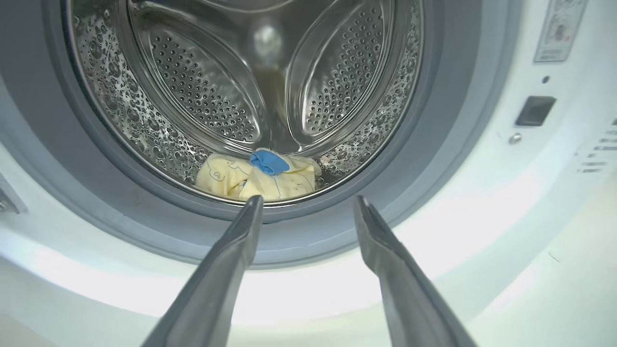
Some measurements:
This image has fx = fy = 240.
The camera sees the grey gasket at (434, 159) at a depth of 170 millimeters.
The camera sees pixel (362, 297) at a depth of 257 millimeters.
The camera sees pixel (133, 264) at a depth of 223 millimeters.
